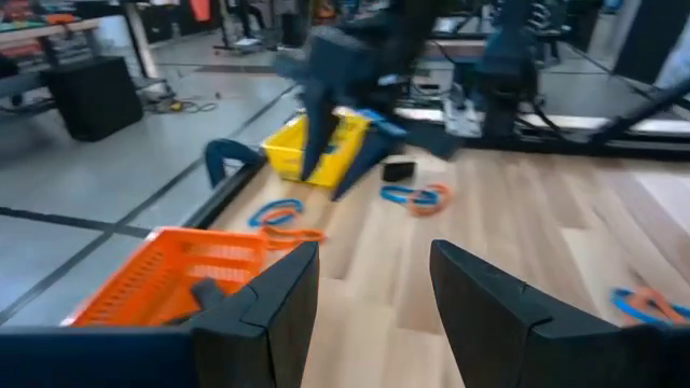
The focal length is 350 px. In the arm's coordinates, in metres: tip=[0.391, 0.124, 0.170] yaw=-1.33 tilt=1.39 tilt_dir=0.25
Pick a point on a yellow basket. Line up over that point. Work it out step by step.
Yellow basket: at (288, 152)
Where the gripper would land: below the picture
Gap right in the picture ≈ -0.099 m
Gap up in the picture ≈ 0.359 m
Picture right, in the arm's axes = (cos(yaw), sin(yaw)) = (cos(-1.33), sin(-1.33)) = (0.238, -0.971)
Picture up, in the arm's axes = (-sin(yaw), cos(yaw)) = (0.971, 0.238)
Move = gap right · picture right + gap up · picture up = -0.099 · (0.238, -0.971) + 0.359 · (0.971, 0.238) = (0.325, 0.182) m
New position = tip + move = (0.391, 0.124) + (0.325, 0.182) = (0.716, 0.306) m
Distance to move = √(0.325² + 0.182²) = 0.372 m
Already lined up (within 0.02 m)? 0.372 ≥ 0.02, so no
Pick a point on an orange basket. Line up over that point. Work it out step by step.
Orange basket: at (145, 296)
Where the gripper would land: below the picture
Gap right in the picture ≈ -0.197 m
Gap up in the picture ≈ 0.133 m
Picture right, in the arm's axes = (cos(yaw), sin(yaw)) = (cos(-1.33), sin(-1.33)) = (0.238, -0.971)
Picture up, in the arm's axes = (-sin(yaw), cos(yaw)) = (0.971, 0.238)
Move = gap right · picture right + gap up · picture up = -0.197 · (0.238, -0.971) + 0.133 · (0.971, 0.238) = (0.082, 0.223) m
New position = tip + move = (0.391, 0.124) + (0.082, 0.223) = (0.473, 0.347) m
Distance to move = √(0.082² + 0.223²) = 0.238 m
Already lined up (within 0.02 m)? 0.238 ≥ 0.02, so no
